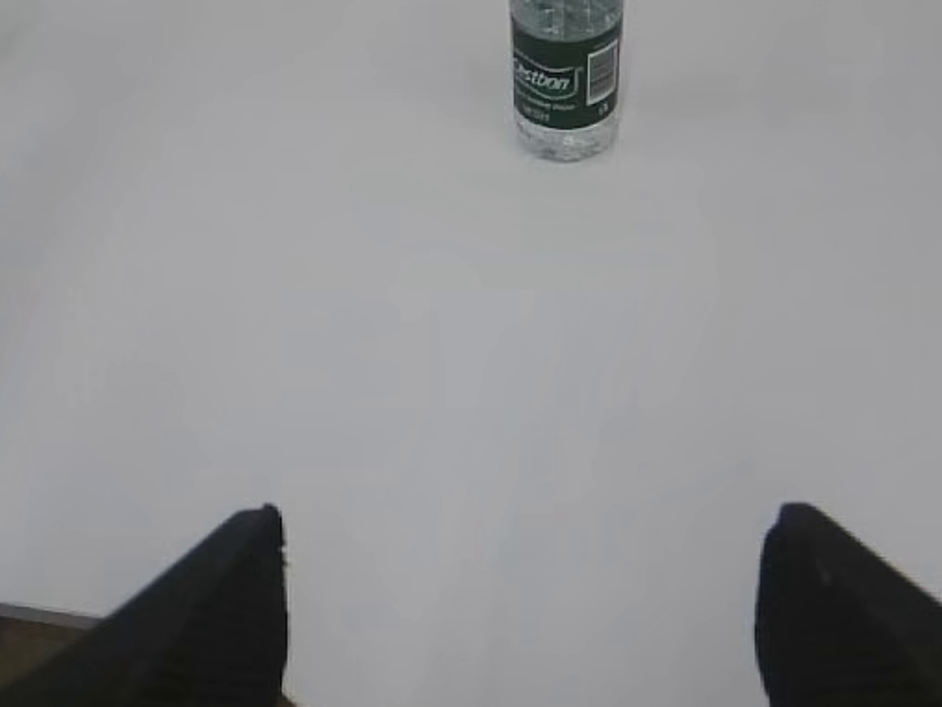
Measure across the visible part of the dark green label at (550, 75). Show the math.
Real size ≈ 5.4 cm
Edge pixels: (514, 75), (618, 75)
Apparent size = 618 − 514 = 104 px
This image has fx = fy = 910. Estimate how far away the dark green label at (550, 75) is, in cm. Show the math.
Depth = focal length × real size ÷ apparent size = 910 × 5.4 ÷ 104 = 47.2 cm
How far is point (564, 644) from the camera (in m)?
0.342
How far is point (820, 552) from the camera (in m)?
0.100
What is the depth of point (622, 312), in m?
0.440
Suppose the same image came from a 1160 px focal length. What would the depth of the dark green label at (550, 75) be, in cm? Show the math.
Depth = focal length × real size ÷ apparent size = 1160 × 5.4 ÷ 104 = 60.2 cm
